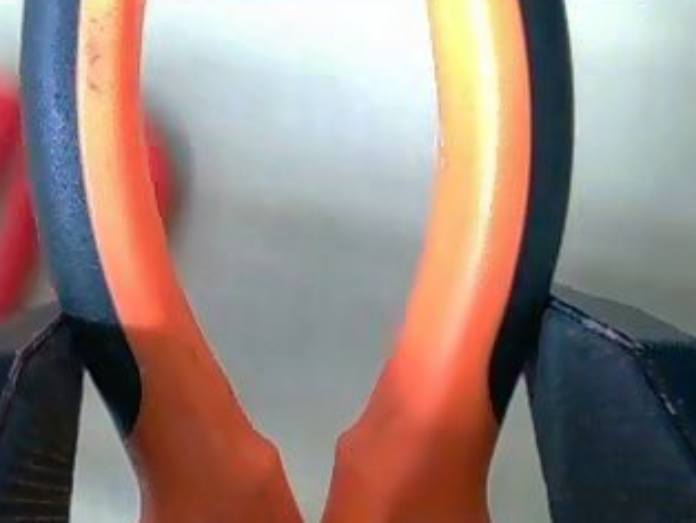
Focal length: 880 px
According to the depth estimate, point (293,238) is 20 cm from the camera.
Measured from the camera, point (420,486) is 9 cm away.
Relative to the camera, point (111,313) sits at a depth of 8 cm.
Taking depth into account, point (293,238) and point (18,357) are 13 cm apart.
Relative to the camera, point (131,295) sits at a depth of 8 cm.
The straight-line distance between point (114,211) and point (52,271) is 1 cm.
